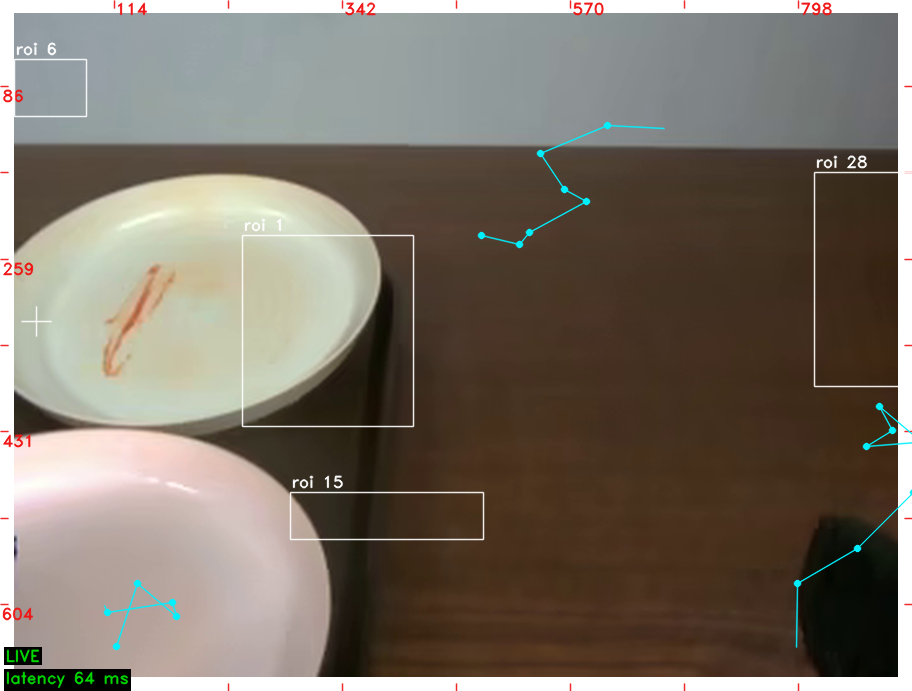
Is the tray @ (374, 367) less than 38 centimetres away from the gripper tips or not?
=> yep
